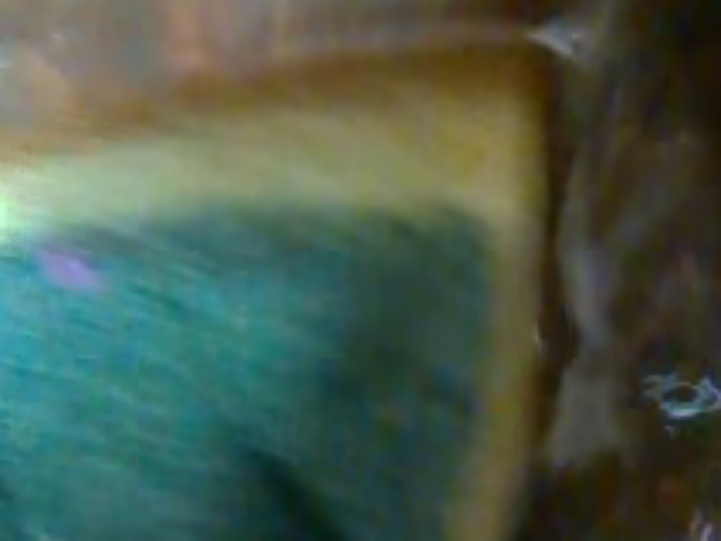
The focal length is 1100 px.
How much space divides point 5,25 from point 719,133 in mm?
53

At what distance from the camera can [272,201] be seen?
0.083 m

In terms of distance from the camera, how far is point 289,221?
3.28 inches

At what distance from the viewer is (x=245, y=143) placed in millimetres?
82

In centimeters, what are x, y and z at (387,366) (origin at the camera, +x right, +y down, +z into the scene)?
(0.2, 0.7, 8.8)

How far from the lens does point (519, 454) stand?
9.2cm

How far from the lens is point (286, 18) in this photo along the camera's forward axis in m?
0.081

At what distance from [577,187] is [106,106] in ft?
0.117

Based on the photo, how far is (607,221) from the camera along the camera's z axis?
0.086m

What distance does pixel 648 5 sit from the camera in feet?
0.262

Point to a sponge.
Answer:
(174,414)

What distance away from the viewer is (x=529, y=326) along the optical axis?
88 millimetres

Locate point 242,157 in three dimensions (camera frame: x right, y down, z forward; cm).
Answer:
(-0.9, -0.9, 8.2)

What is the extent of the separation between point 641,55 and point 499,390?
2.7 cm
